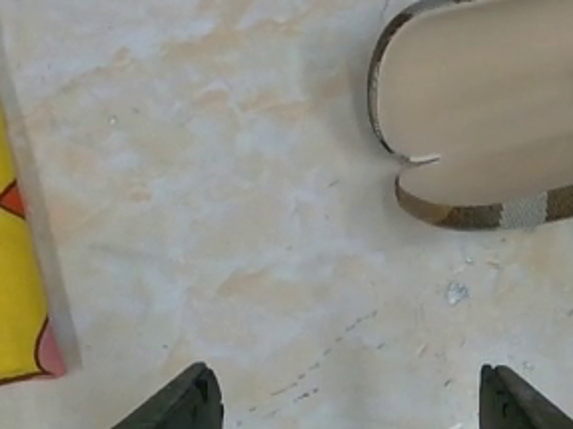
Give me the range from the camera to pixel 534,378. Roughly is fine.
0.29 m.
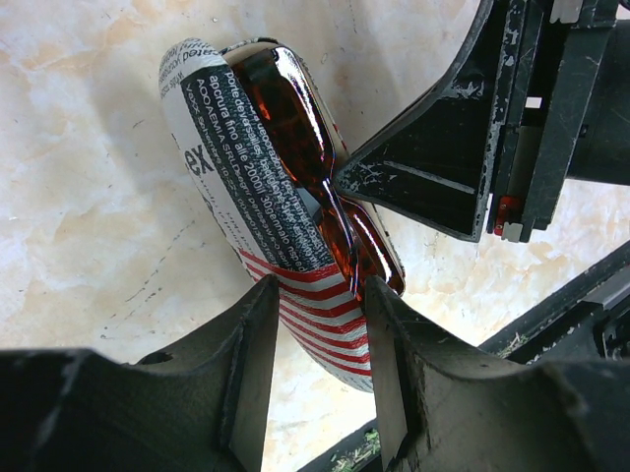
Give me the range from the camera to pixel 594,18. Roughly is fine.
0.10 m.
